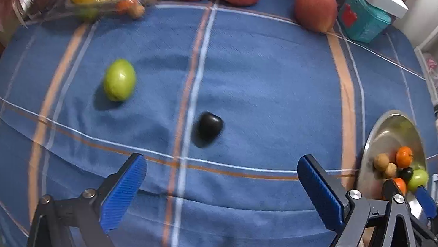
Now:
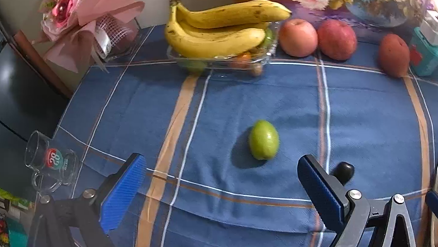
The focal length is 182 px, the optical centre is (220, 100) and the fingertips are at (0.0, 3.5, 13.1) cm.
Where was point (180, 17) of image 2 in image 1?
out of view
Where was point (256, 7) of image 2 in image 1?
out of view
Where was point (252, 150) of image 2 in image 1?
[105, 89]
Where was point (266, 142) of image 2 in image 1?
[117, 82]
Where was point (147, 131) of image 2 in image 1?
[41, 79]
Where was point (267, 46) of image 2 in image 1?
out of view
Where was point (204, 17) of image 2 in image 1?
out of view
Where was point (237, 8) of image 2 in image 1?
out of view
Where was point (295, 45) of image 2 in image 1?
out of view
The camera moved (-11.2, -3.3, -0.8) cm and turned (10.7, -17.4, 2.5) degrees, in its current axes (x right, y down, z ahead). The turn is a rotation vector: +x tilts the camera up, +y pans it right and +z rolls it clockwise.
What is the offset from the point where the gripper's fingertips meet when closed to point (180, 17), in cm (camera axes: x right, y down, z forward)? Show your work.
Match in image 1: out of view, so can't triangulate
Estimated depth ≈ 30.3 cm
Right of the camera ≈ -7.2 cm
Down from the camera ≈ -15.1 cm
From the fingertips = (right, down, depth) − fingertips = (-7.2, -15.1, 30.3) − (0.0, 3.5, 13.1) = (-7.2, -18.6, 17.2) cm
Would the fingertips close on that exact spot? no
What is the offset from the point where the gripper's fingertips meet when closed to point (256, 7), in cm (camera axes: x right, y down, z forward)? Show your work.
Match in image 1: out of view, so can't triangulate
Estimated depth ≈ 25.1 cm
Right of the camera ≈ 5.7 cm
Down from the camera ≈ -14.2 cm
From the fingertips = (right, down, depth) − fingertips = (5.7, -14.2, 25.1) − (0.0, 3.5, 13.1) = (5.7, -17.7, 12.0) cm
Would the fingertips close on that exact spot? no
